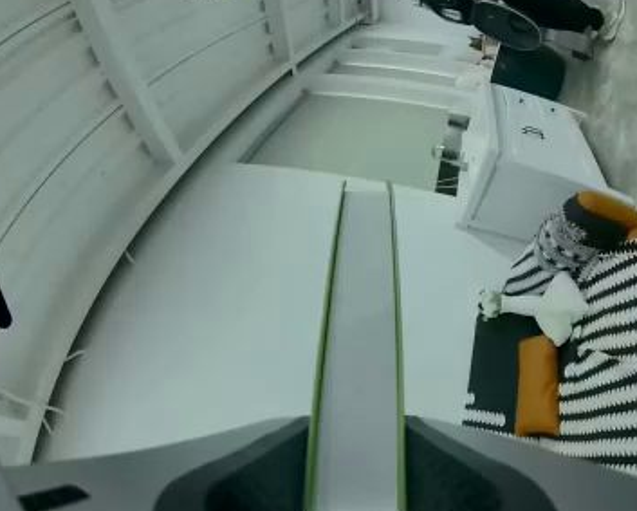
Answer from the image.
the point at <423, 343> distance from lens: 41.7 inches
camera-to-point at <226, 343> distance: 48.3 inches
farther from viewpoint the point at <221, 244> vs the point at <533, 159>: The point at <221, 244>
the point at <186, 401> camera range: 43.5 inches
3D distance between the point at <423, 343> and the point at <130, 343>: 59.3 inches
